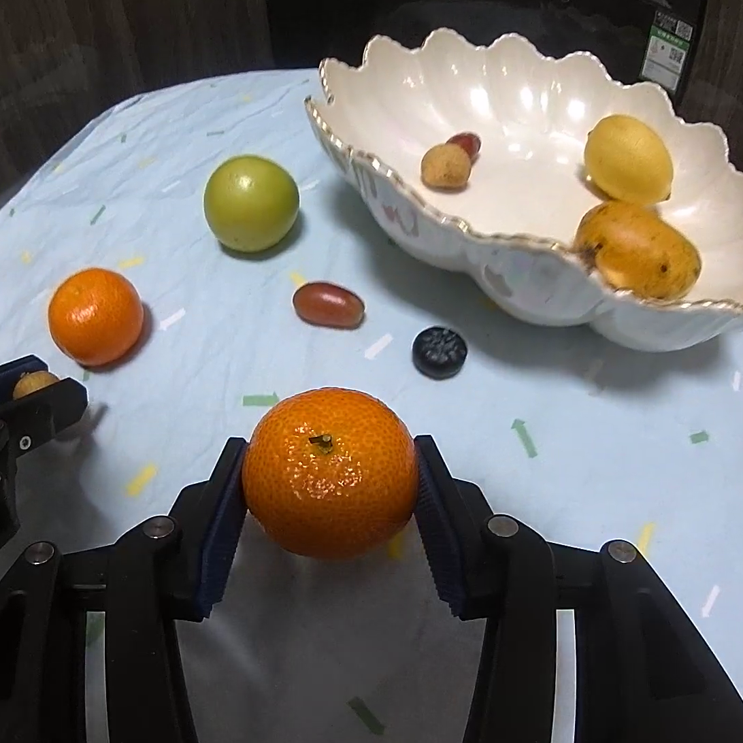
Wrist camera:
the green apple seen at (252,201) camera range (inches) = 7.2
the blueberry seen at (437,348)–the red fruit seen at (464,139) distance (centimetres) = 14.7
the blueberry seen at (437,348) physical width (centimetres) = 2.1
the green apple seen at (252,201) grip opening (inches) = 1.8
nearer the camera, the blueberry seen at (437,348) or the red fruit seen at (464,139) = blueberry
